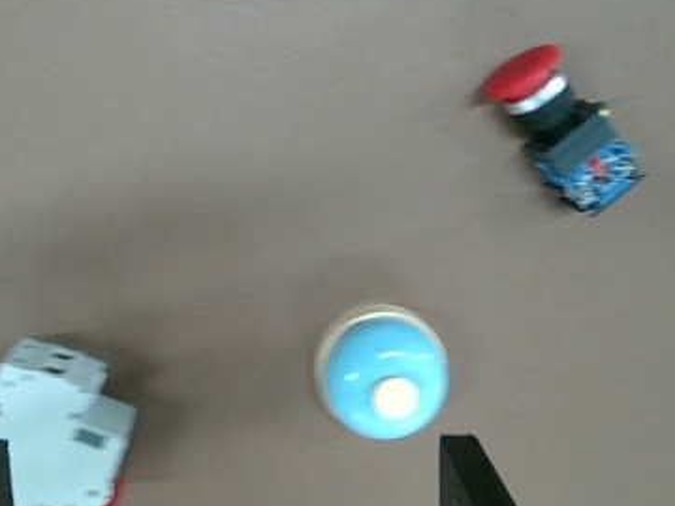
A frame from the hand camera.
To slide the red push button at (x=559, y=126) away from the grey-white breaker, which way should I push it, right or left, from the camera's view?
(A) left
(B) right
B
If I add a logo on one half, which half makes it overlap the red push button at (x=559, y=126), left or right?
(A) right
(B) left
A
If the wrist turned the camera toward the grey-white breaker, would it be turning left or right?
(A) right
(B) left
B
